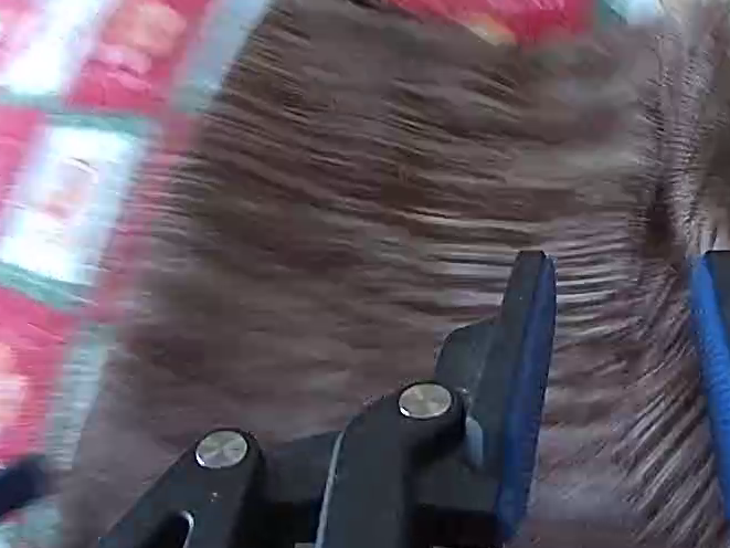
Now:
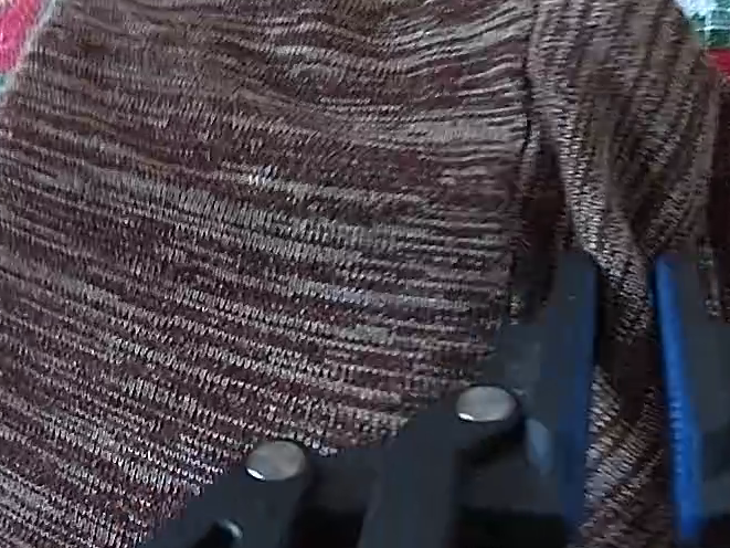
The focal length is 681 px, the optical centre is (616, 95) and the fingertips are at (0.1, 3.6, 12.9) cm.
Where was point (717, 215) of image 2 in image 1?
out of view
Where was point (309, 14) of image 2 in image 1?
[475, 68]
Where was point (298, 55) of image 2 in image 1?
[467, 102]
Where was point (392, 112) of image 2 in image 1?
[550, 149]
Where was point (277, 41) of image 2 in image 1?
[446, 90]
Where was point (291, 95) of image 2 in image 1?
[461, 136]
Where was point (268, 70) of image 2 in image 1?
[440, 114]
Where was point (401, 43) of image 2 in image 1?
[560, 94]
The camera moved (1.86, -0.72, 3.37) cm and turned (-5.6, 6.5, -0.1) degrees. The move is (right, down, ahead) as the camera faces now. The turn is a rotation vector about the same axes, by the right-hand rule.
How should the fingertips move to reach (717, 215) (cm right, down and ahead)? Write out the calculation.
In image 1: out of view, so can't triangulate
Depth ≈ 14.7 cm
Right of the camera = (x − centre x) × depth ÷ focal length = (717 − 616) × 14.7 ÷ 681 = 2.2 cm
Down from the camera = (y − centre y) × depth ÷ focal length = (215 − 95) × 14.7 ÷ 681 = 2.6 cm
Offset = (right, down, depth) − fingertips = (2.2, 2.6, 14.7) − (0.1, 3.6, 12.9) = (2.1, -1.0, 1.8) cm
Between the fingers? no
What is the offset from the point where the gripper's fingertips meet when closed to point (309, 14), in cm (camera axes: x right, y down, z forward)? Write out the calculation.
In image 1: (475, 68)
Lens distortion: too large to triangulate
Depth ≈ 15.9 cm
Right of the camera ≈ -7.8 cm
Down from the camera ≈ -2.1 cm
Offset = (right, down, depth) − fingertips = (-7.8, -2.1, 15.9) − (0.1, 3.6, 12.9) = (-7.9, -5.7, 3.0) cm
Between the fingers? no
